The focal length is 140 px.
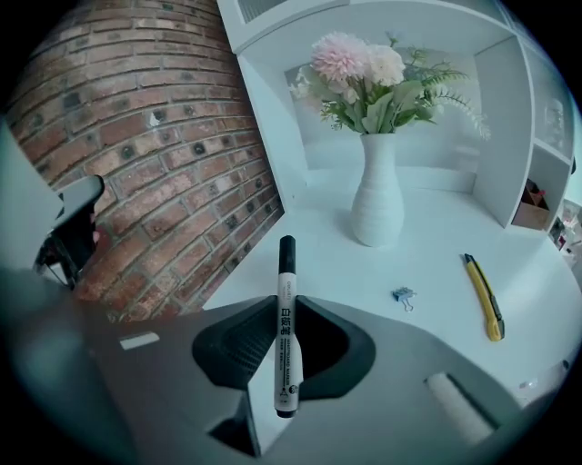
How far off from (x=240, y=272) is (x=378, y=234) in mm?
294

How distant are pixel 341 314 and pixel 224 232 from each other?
1.354 ft

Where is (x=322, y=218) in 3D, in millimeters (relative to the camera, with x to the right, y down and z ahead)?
(93, -34, 382)

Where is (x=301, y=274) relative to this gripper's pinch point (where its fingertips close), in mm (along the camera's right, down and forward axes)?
(29, 30, 142)

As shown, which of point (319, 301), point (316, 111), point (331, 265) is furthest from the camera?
point (316, 111)

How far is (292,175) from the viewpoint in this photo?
46.4cm

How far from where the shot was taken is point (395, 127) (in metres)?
0.13

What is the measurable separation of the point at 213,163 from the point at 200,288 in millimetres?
364

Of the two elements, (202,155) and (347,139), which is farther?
(347,139)

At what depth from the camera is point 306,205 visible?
46.9cm

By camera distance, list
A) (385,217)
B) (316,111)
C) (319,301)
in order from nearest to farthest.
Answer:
1. (319,301)
2. (385,217)
3. (316,111)

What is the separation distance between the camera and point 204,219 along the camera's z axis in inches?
13.59

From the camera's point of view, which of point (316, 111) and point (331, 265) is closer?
point (331, 265)

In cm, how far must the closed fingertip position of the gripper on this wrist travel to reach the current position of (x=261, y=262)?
20.4

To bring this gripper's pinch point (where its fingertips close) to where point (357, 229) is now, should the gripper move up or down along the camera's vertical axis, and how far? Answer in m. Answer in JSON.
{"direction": "up", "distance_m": 0.055}

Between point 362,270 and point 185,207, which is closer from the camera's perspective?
point 362,270

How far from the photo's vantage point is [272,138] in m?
0.35

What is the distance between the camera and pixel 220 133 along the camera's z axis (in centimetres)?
34.5

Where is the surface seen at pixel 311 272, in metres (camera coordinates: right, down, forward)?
(0.040, 0.079, 0.246)

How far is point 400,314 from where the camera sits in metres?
0.14

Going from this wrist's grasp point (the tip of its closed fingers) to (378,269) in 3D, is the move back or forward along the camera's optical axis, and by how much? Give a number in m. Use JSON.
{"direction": "forward", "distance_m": 0.104}

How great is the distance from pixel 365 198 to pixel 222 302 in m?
0.32

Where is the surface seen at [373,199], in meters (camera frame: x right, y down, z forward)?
(0.137, -0.051, 0.203)

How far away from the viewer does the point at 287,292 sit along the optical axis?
10.4 centimetres

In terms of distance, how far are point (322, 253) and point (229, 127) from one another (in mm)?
477

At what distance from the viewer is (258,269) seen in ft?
0.93

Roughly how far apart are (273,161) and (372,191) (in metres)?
0.28
